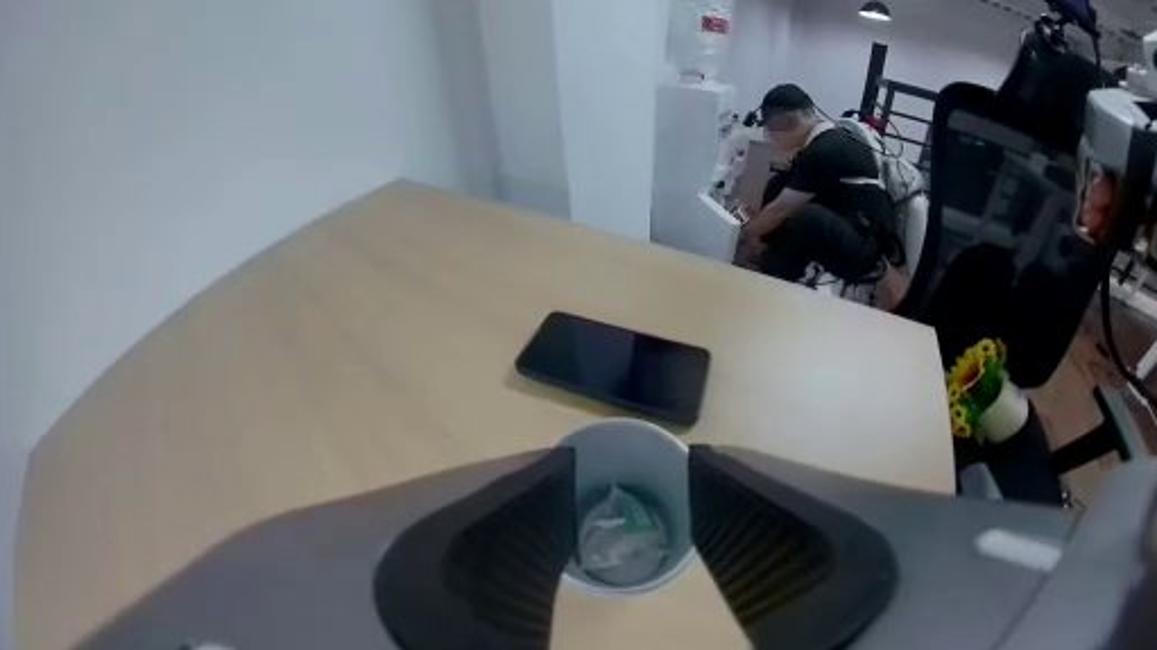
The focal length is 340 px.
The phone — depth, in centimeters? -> 28.9 cm
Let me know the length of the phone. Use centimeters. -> 16.1 cm
